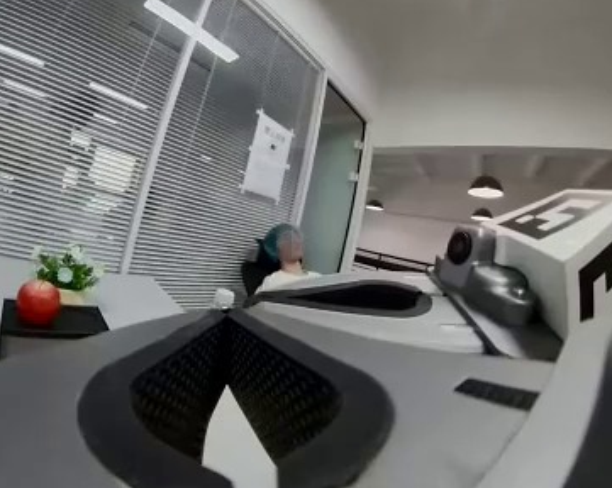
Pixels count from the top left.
Input: From this vantage point, how far off is the apple? (Unit: cm) Round it. Answer in a sentence.
Output: The image puts the apple at a depth of 29 cm.
